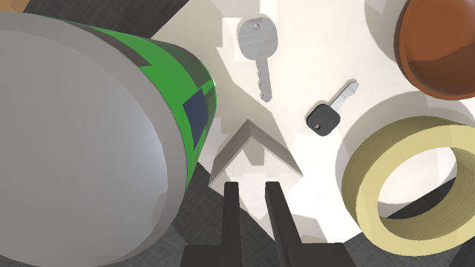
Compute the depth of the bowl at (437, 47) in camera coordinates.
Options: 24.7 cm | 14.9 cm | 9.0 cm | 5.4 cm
14.9 cm

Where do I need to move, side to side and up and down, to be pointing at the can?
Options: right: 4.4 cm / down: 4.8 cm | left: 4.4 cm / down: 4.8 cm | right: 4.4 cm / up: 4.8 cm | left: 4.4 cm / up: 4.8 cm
left: 4.4 cm / up: 4.8 cm

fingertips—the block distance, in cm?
1.6 cm.

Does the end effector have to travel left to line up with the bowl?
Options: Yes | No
No

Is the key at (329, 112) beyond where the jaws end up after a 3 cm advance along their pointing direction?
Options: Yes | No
Yes

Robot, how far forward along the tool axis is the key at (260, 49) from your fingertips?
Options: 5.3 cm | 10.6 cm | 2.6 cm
5.3 cm

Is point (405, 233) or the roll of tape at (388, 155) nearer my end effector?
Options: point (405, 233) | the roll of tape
the roll of tape

